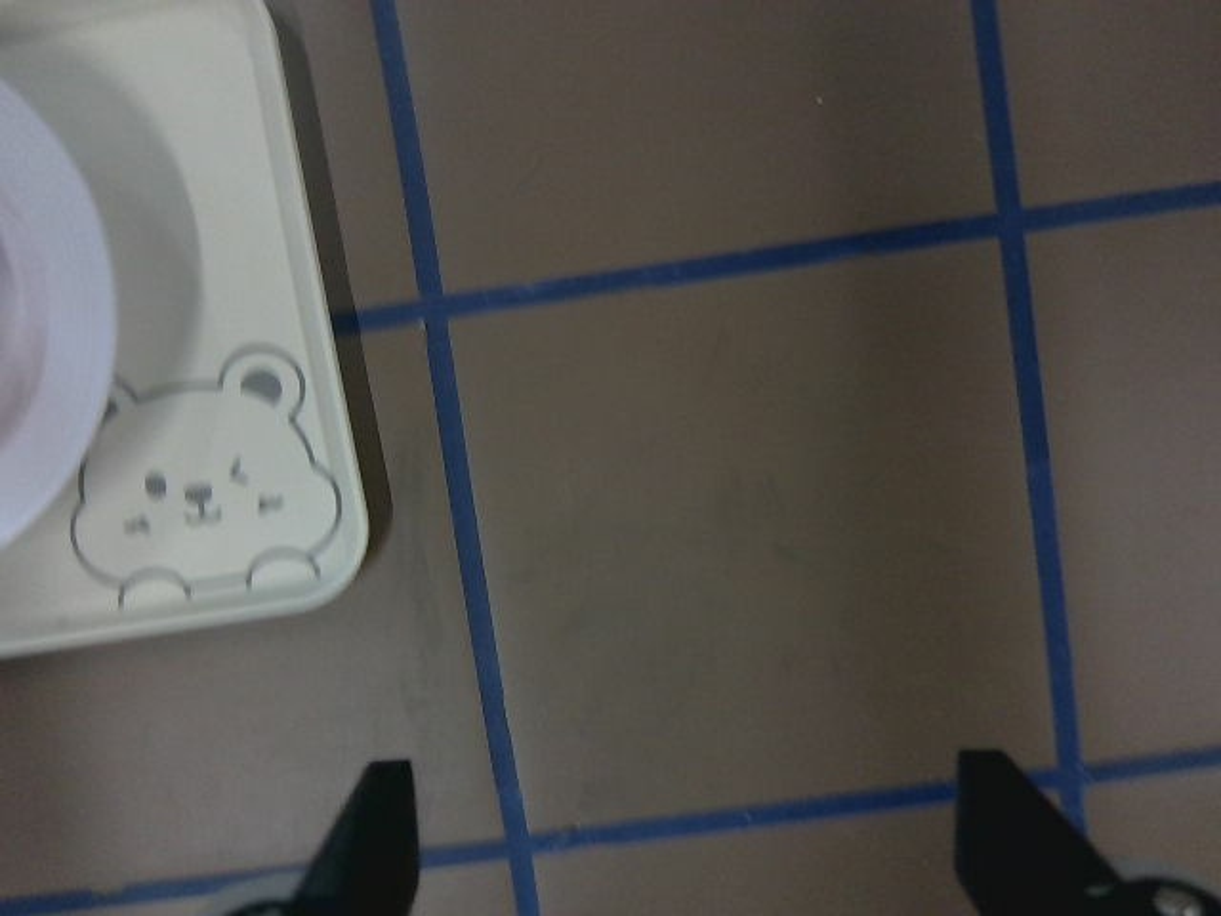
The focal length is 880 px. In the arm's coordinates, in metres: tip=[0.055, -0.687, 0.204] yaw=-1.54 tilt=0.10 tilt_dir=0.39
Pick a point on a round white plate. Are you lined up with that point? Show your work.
Round white plate: pixel (58, 277)
Going straight down, the gripper lands at: (664, 602)
Error right in the image ≈ -0.242 m
Error up in the image ≈ 0.137 m
Image right, in the arm's axes = (cos(yaw), sin(yaw)) = (cos(-1.54), sin(-1.54)) = (0.031, -1.000)
Image up, in the arm's axes = (-sin(yaw), cos(yaw)) = (1.000, 0.031)
Move = error right × image right + error up × image up = -0.242 × (0.031, -1.000) + 0.137 × (1.000, 0.031) = (0.129, 0.246) m
New position = tip + move = (0.055, -0.687) + (0.129, 0.246) = (0.184, -0.441) m
Length of the move = √(0.129² + 0.246²) = 0.278 m
Lined up (within 0.02 m)? 0.278 ≥ 0.02, so no
